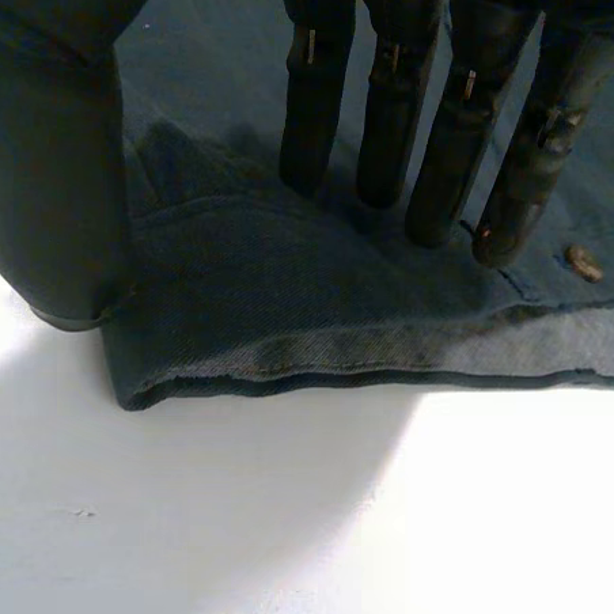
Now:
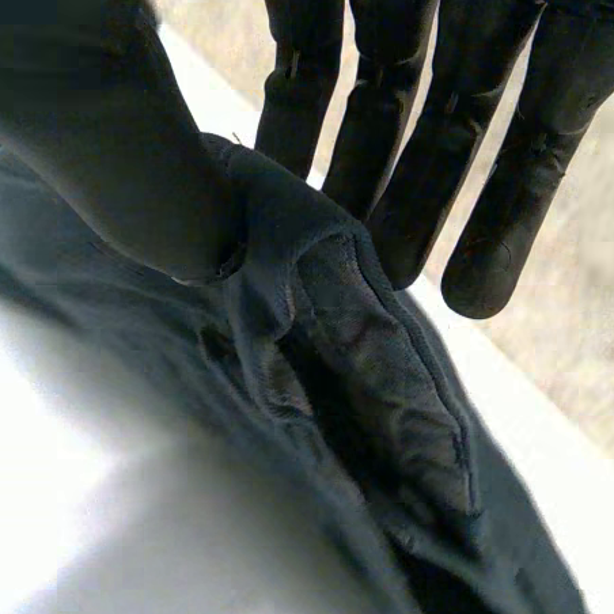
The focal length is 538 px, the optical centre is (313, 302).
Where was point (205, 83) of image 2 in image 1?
out of view
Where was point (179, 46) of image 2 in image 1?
out of view
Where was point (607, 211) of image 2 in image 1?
out of view
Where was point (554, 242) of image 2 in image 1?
out of view
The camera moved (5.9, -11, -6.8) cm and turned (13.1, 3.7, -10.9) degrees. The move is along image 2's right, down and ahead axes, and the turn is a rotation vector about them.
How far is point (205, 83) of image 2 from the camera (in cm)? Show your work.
Same point in image 1: out of view, so can't triangulate
Depth by eye: about 81.6 cm
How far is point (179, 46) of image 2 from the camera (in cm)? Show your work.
Same point in image 1: out of view, so can't triangulate
Depth by eye: about 87.6 cm
